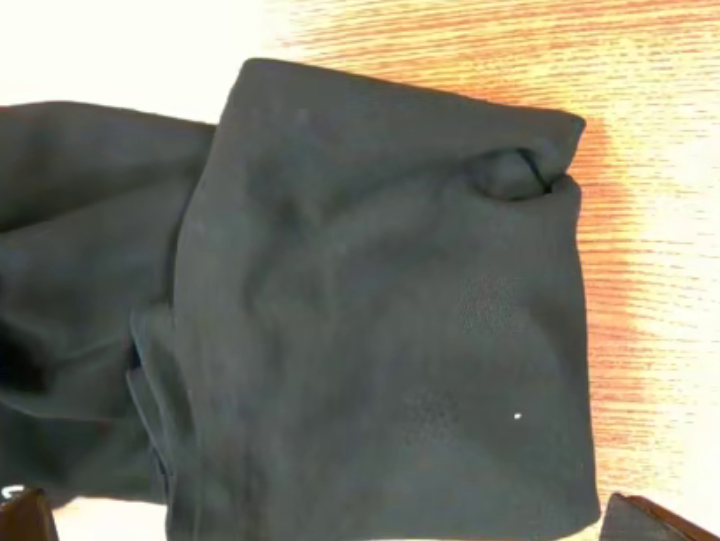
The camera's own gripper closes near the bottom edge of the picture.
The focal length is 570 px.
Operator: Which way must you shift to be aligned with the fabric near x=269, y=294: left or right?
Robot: left
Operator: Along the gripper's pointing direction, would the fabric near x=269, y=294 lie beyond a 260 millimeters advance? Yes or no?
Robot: no
